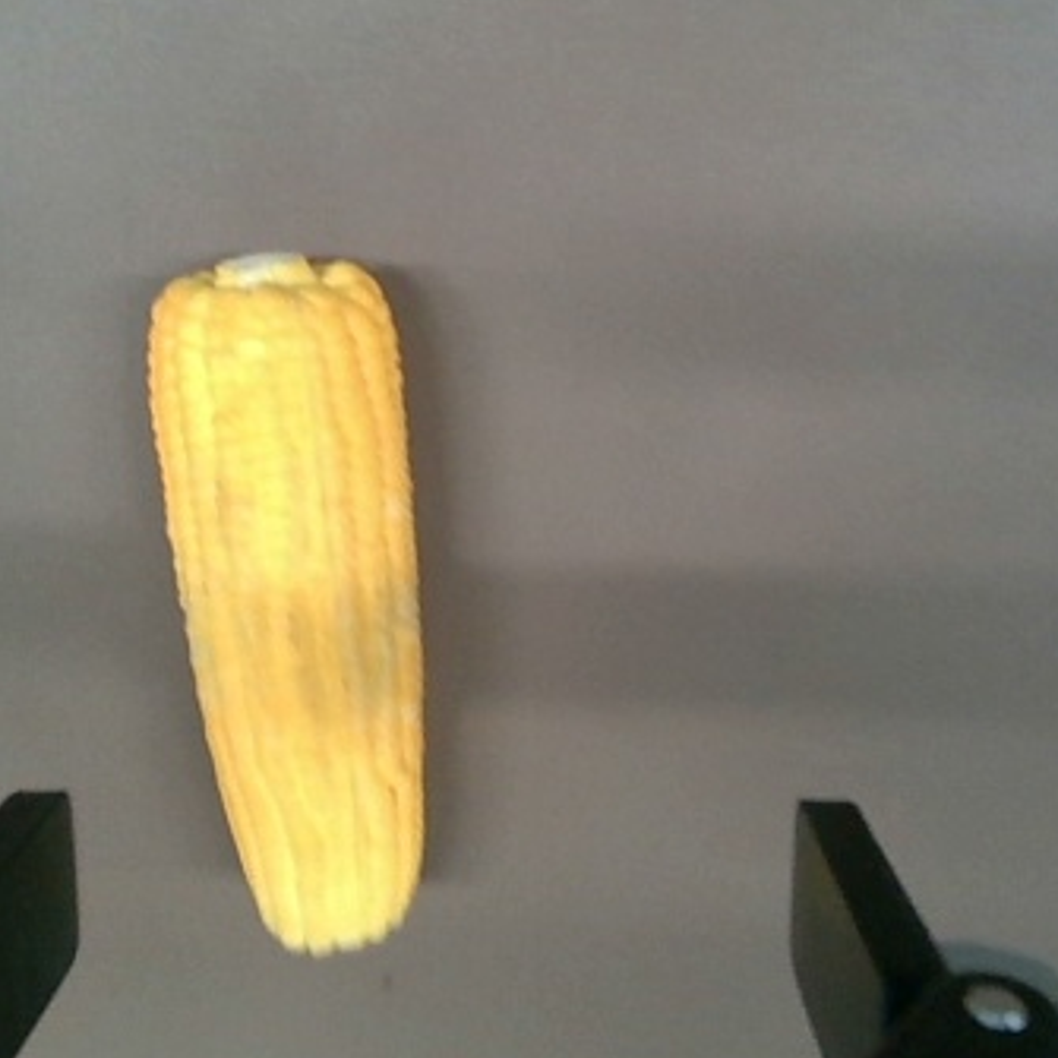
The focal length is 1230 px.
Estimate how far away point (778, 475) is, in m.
0.286
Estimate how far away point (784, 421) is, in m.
0.283
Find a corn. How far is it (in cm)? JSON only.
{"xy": [276, 345], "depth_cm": 23.5}
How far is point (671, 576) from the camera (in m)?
0.291
